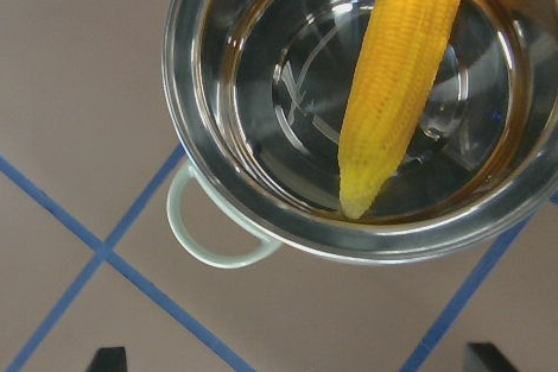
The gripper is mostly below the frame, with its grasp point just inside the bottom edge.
To bring the tool in line with the corn near [406, 36], nudge it right.
Seen from the hand camera, aiming at the corn near [406, 36] calls for a shift up.
The fingertips would draw level with the corn near [406, 36] after a forward move of 18.8 cm.
